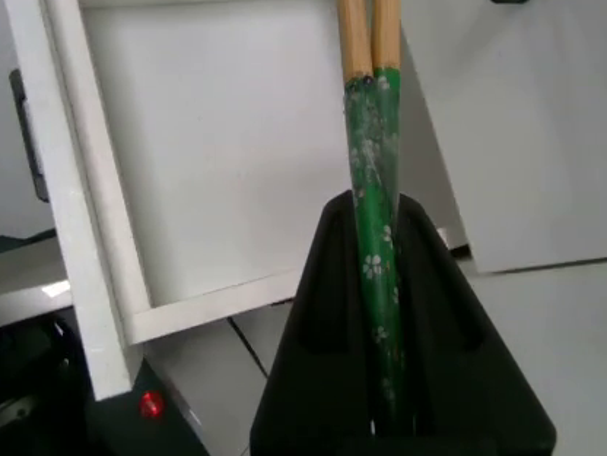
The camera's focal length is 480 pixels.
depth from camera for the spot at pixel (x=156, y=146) 46.2 centimeters
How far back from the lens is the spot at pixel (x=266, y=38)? 50.1 centimeters
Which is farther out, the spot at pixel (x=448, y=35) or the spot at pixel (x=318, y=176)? the spot at pixel (x=318, y=176)
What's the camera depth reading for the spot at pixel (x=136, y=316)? 29.9 centimeters
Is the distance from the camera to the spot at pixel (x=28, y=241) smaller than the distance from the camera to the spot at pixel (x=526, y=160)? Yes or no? no
